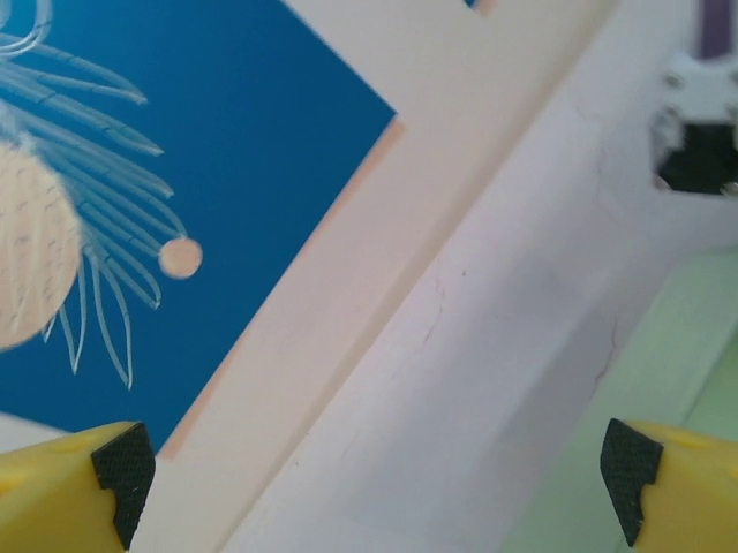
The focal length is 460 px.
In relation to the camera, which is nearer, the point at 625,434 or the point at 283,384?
the point at 625,434

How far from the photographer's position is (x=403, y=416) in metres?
0.409

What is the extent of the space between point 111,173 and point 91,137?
1.15 inches

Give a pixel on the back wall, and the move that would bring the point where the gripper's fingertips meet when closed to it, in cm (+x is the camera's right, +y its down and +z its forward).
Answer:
(379, 232), offset (0.9, -8.0, 37.7)

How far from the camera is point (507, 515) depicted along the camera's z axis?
0.971ft

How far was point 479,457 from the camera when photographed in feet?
1.091

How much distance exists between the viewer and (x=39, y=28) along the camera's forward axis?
0.320m

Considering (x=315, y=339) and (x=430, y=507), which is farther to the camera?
(x=315, y=339)

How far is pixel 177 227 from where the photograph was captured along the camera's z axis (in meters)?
0.392

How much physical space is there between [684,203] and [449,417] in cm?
23.6

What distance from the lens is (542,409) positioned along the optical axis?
0.316 m

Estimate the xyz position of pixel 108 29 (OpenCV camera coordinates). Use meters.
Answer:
(-0.194, -0.184, 0.335)

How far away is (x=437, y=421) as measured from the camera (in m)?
0.377

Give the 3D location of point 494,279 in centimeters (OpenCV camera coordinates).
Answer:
(11.3, 0.3, 41.3)

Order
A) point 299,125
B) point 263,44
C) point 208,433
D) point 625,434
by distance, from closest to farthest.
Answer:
point 625,434 → point 263,44 → point 299,125 → point 208,433

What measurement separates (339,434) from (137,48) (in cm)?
38.4

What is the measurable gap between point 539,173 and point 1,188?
45.5 centimetres

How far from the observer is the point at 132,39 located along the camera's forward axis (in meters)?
0.342
